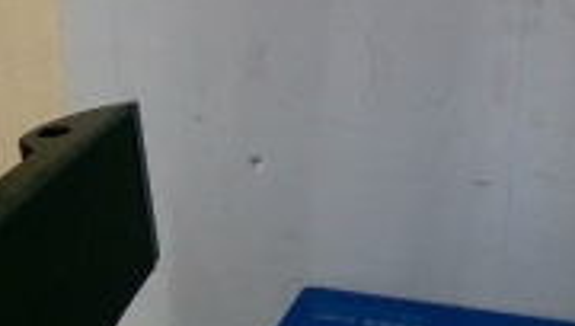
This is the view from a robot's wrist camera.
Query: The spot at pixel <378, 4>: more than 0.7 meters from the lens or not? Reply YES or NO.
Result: NO.
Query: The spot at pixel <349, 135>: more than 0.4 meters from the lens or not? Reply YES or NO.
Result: NO.
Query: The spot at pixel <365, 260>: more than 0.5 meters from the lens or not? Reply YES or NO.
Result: NO.
